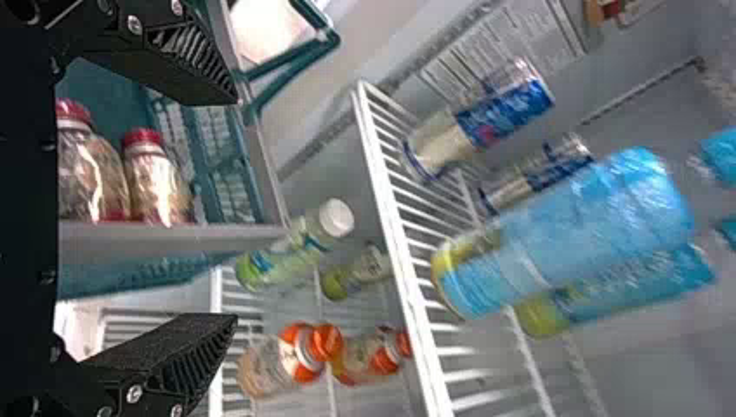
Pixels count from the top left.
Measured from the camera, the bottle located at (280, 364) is 0.39 metres away.
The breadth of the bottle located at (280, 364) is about 0.06 metres.
